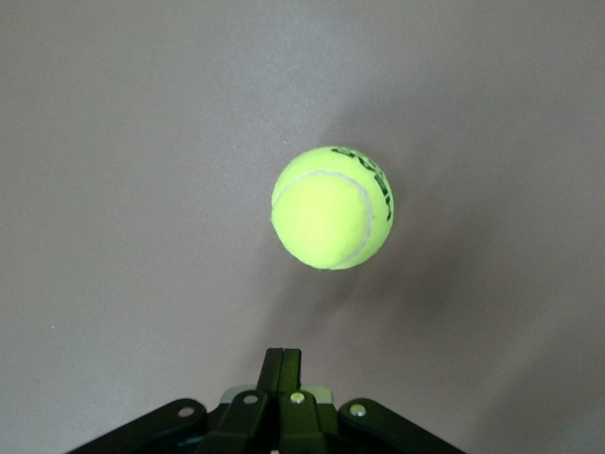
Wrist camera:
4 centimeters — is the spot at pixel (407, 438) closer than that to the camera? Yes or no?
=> no
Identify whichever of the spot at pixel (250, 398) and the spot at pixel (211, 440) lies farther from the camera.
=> The spot at pixel (250, 398) is the more distant one.
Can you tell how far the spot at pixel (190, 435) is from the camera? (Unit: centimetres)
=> Its depth is about 10.4 centimeters.
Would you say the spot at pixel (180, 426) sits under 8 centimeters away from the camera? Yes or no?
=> no
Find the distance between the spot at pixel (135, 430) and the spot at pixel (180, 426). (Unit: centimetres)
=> Estimated: 1.2 centimeters.
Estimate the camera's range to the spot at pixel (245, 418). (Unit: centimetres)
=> 10.4 centimeters, roughly.
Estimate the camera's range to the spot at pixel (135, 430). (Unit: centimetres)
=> I'd estimate 10.0 centimeters.
